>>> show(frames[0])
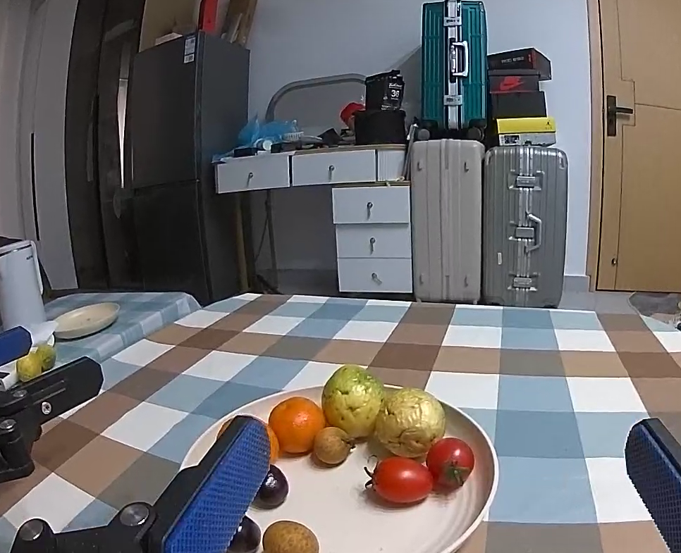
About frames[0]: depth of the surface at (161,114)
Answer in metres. 2.31 m
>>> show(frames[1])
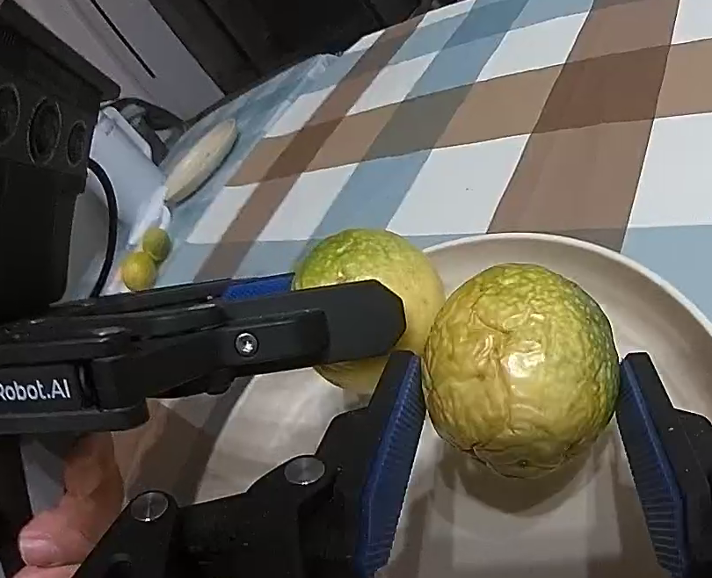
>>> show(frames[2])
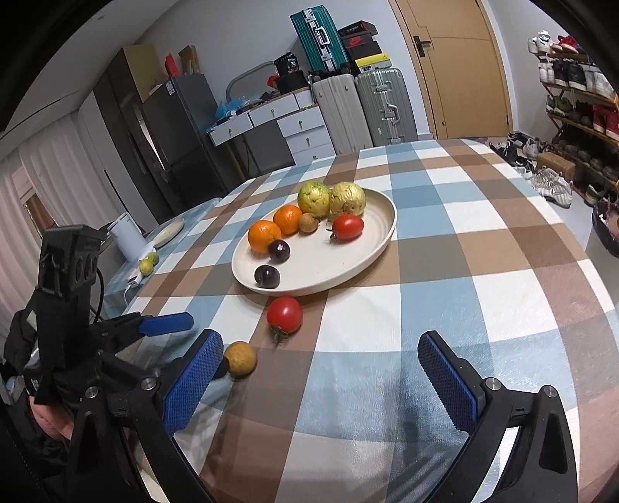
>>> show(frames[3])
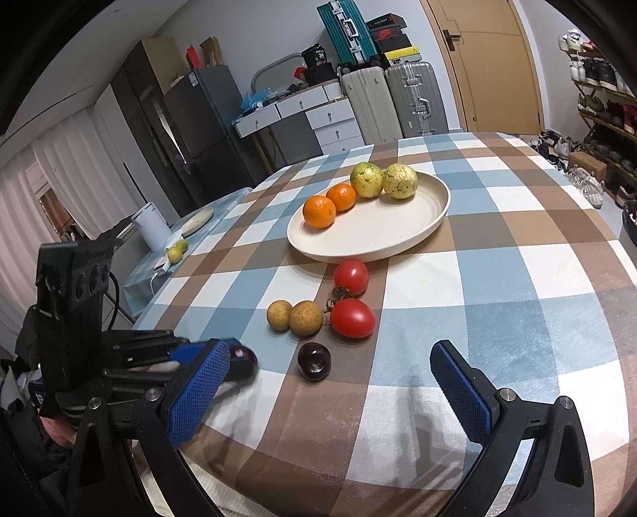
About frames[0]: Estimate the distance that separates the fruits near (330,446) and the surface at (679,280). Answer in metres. 2.87 m
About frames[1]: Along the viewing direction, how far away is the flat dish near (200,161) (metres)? 1.03 m
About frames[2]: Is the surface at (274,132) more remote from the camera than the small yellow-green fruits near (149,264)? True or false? True
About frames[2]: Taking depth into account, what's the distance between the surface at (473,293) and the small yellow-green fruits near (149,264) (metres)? 0.91 m
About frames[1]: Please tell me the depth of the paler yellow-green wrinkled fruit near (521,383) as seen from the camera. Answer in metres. 0.10 m
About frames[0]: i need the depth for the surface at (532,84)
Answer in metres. 2.05 m
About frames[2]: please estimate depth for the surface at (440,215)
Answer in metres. 0.26 m
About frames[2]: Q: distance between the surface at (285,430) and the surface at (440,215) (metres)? 0.27 m
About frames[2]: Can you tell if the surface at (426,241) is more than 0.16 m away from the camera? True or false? True
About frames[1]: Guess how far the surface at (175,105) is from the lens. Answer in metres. 3.39 m
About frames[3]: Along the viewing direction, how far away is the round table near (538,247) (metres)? 0.17 m
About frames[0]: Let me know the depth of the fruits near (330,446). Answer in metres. 0.28 m
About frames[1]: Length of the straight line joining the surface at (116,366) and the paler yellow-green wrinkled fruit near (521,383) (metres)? 0.09 m
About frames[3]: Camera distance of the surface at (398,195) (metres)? 0.29 m
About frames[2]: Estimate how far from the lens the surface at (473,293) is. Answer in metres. 0.17 m
